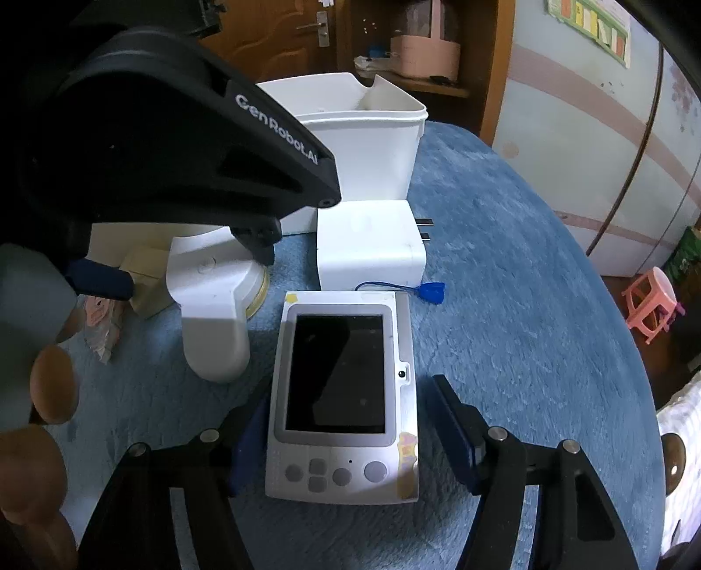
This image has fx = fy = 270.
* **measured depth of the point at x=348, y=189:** 147 millimeters
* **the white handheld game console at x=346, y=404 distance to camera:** 94 millimeters
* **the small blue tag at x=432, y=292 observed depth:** 139 millimeters
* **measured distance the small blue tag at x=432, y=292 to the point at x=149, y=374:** 166 millimeters
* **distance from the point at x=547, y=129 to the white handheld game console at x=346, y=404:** 884 millimeters
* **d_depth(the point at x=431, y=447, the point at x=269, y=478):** 22 millimeters
